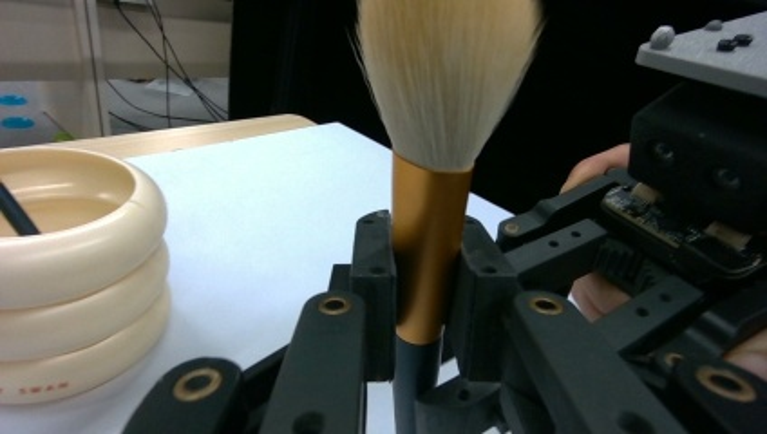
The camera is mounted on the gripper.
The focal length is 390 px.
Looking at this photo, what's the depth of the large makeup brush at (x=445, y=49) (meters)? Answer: The large makeup brush at (x=445, y=49) has a depth from the camera of 0.063m.
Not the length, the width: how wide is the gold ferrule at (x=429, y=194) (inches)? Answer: The breadth of the gold ferrule at (x=429, y=194) is about 0.6in.
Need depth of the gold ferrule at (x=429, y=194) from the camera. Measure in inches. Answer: The gold ferrule at (x=429, y=194) has a depth from the camera of 3.1in.
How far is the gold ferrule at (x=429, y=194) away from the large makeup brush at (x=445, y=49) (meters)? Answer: The distance of the gold ferrule at (x=429, y=194) from the large makeup brush at (x=445, y=49) is about 0.027m.
